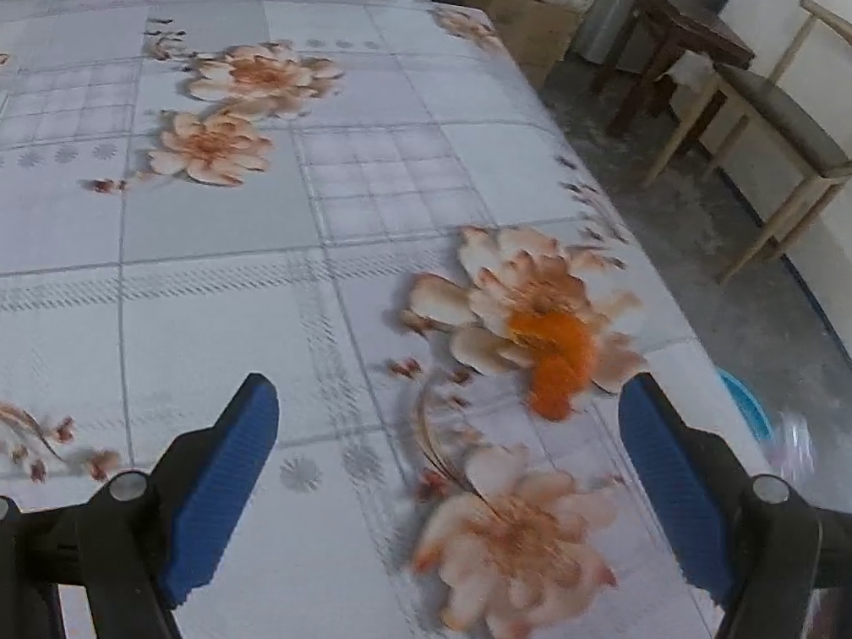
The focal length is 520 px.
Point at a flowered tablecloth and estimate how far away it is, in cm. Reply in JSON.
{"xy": [122, 207], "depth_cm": 22.9}
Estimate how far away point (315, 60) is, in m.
0.372
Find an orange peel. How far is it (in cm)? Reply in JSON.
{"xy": [557, 351], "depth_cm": 23.8}
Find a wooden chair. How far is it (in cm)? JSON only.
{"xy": [789, 131], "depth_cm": 97.9}
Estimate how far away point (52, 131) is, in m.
0.246
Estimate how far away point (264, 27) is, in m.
0.386
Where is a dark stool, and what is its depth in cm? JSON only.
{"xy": [688, 38], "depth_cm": 124.2}
